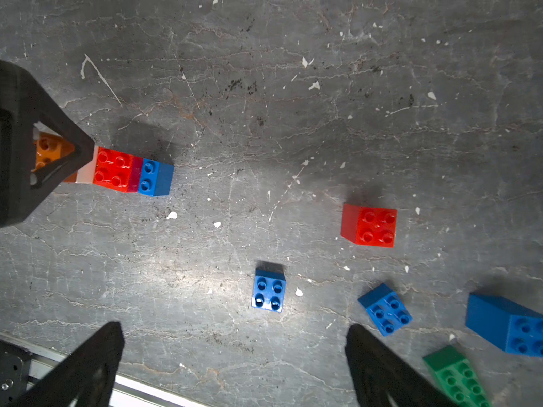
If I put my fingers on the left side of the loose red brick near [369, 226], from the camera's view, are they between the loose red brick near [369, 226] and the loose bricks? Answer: yes
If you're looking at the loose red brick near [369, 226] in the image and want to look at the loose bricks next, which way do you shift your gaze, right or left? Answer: left
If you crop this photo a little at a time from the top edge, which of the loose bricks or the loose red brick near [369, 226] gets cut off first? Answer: the loose red brick
